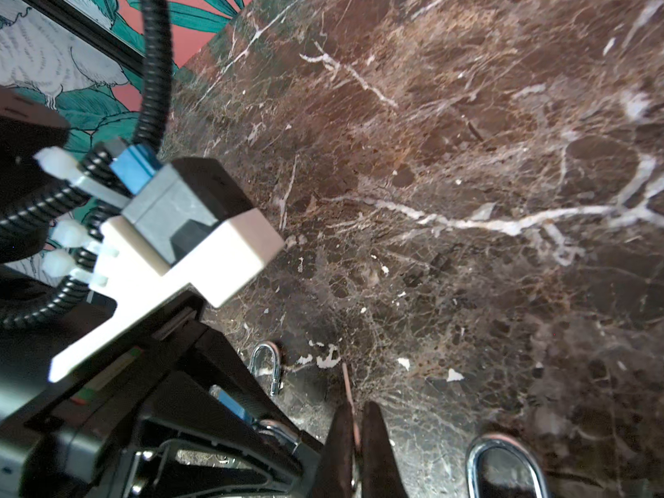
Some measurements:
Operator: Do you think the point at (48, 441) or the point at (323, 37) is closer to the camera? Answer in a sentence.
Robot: From the camera's viewpoint, the closer of the point at (48, 441) and the point at (323, 37) is the point at (48, 441).
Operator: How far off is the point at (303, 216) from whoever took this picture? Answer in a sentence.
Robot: Looking through the camera, the point at (303, 216) is about 24.6 cm away.
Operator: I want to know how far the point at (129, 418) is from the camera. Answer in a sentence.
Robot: The camera sees the point at (129, 418) at a depth of 10.5 cm.
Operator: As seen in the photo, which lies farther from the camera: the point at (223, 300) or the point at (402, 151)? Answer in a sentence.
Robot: Measured from the camera, the farther of the point at (223, 300) and the point at (402, 151) is the point at (402, 151).
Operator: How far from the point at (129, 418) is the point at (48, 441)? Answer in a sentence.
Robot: From the point at (48, 441) to the point at (129, 418) it is 2.0 cm.
